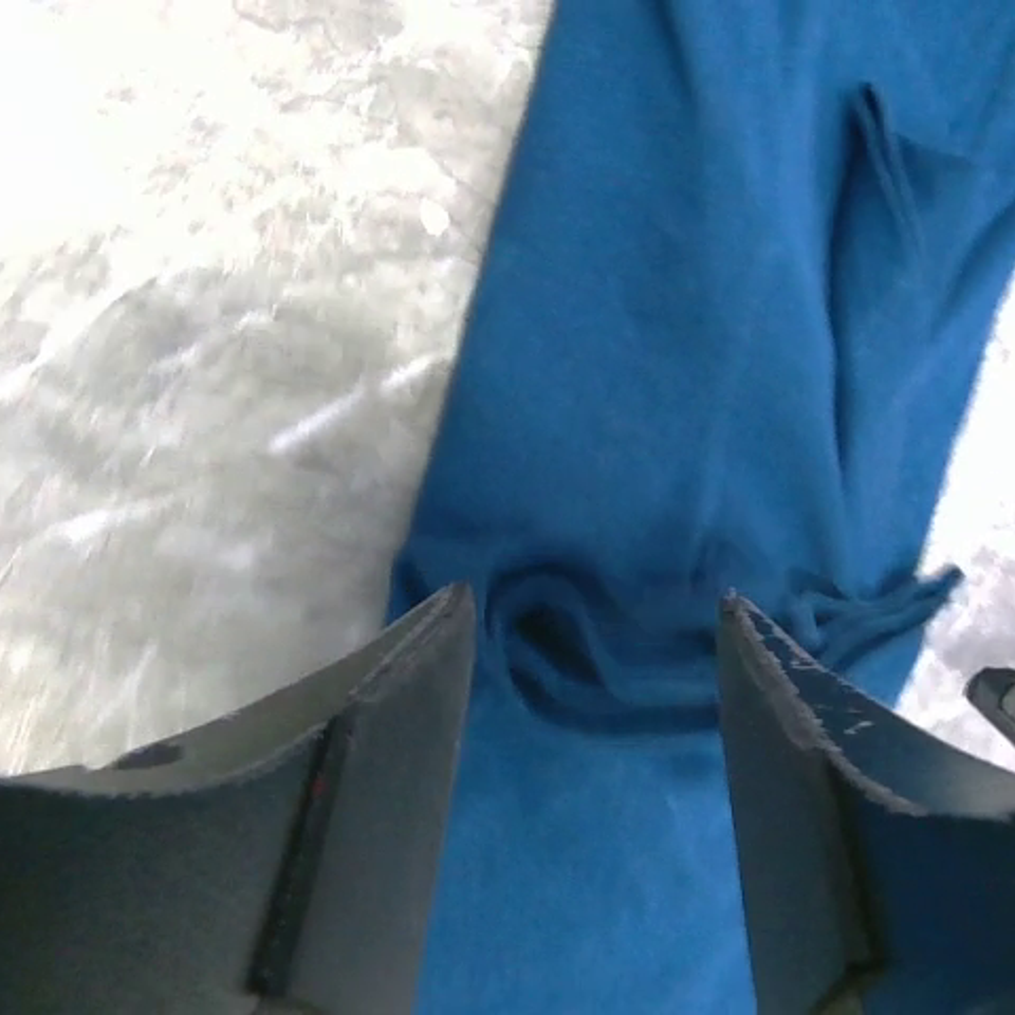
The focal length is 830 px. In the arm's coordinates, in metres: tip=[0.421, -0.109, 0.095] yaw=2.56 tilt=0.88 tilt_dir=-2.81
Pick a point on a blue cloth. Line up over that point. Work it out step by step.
Blue cloth: at (768, 210)
Where the gripper would land: (420, 524)
Error right in the image ≈ 0.096 m
Error up in the image ≈ 0.083 m
Image right, in the arm's axes = (cos(yaw), sin(yaw)) = (cos(2.56), sin(2.56)) = (-0.836, 0.549)
Image up, in the arm's axes = (-sin(yaw), cos(yaw)) = (-0.549, -0.836)
Move = error right × image right + error up × image up = 0.096 × (-0.836, 0.549) + 0.083 × (-0.549, -0.836) = (-0.126, -0.017) m
New position = tip + move = (0.421, -0.109) + (-0.126, -0.017) = (0.295, -0.126) m
Distance to move = √((-0.126)² + (-0.017)²) = 0.127 m
Lined up before the move (within 0.02 m)? 0.127 ≥ 0.02, so no
